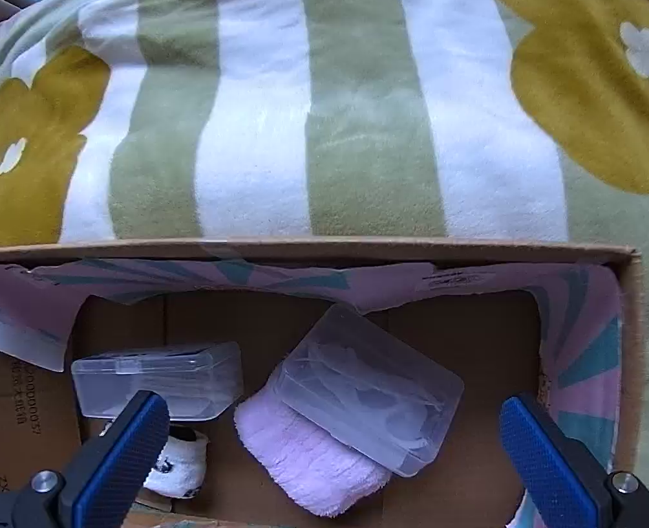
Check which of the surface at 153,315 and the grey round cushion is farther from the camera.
no grey round cushion visible
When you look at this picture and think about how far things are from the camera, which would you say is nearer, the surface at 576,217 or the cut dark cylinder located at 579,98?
not visible
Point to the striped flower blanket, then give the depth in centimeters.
369,100, 22cm
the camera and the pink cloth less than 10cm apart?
no
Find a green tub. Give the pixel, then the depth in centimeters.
not in frame
